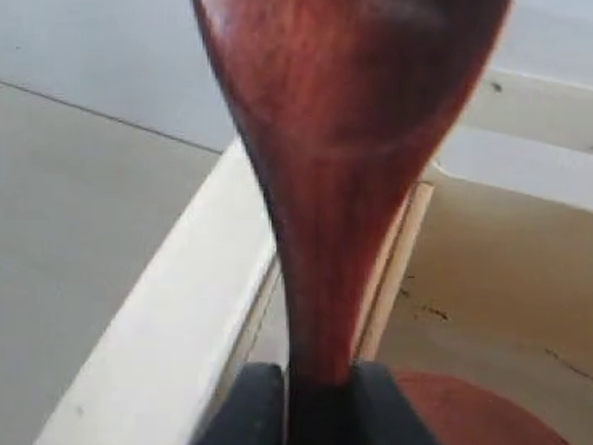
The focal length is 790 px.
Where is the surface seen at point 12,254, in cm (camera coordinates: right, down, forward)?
(-14.2, 1.6, 40.0)

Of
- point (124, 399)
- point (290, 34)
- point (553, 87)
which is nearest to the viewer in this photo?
point (290, 34)

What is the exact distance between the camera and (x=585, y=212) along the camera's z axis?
0.284 metres

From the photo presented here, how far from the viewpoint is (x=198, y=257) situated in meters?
0.236

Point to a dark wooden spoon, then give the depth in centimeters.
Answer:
[346,87], 9.5 centimeters

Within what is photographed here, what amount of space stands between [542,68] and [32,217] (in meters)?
0.263

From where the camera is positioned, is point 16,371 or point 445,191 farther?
point 16,371

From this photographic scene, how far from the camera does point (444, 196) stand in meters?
0.306

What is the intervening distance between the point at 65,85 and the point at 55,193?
0.073m

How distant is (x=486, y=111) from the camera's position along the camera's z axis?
26.9 cm

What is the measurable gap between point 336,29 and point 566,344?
10.94 inches

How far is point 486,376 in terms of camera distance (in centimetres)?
34.1

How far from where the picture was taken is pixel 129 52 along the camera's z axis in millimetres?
409

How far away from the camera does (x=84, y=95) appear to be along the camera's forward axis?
45.6 cm

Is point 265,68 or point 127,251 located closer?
point 265,68

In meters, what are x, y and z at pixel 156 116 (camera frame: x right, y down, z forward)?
(-0.078, -0.059, 0.440)

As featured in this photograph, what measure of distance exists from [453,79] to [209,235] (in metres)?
0.155

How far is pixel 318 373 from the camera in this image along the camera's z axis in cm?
10.3
